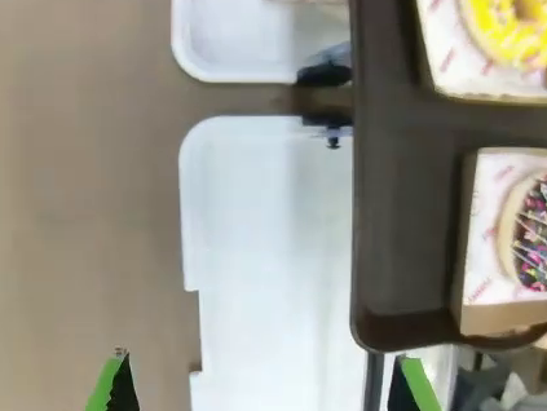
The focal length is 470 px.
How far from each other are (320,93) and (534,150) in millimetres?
259

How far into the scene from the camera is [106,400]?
0.341 ft

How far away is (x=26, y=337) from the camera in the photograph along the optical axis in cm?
47.0

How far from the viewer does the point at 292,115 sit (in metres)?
0.499

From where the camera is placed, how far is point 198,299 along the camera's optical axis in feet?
1.672

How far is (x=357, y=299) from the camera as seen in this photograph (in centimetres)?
31.6

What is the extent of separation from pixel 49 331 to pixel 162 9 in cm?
37.7

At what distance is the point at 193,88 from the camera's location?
478 mm

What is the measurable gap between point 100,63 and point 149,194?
0.150m

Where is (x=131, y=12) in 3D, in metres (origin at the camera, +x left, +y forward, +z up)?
(0.147, 0.453, 0.207)

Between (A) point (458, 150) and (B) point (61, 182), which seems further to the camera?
(B) point (61, 182)

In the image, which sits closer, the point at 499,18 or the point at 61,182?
the point at 499,18

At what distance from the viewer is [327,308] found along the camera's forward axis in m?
0.537

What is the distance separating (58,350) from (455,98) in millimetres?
477

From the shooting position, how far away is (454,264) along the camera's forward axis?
0.327 m

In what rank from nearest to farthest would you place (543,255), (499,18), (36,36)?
(499,18), (543,255), (36,36)

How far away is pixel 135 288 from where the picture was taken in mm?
493

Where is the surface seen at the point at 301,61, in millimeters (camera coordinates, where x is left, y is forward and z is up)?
(-31, 483, 153)

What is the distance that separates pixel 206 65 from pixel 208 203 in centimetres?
14.4

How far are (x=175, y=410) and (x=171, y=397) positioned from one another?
1.9 cm

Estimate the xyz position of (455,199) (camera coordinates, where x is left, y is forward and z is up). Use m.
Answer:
(-0.131, 0.321, 0.006)

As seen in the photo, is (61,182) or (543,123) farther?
(61,182)

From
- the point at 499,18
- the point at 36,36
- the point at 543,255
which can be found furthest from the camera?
the point at 36,36
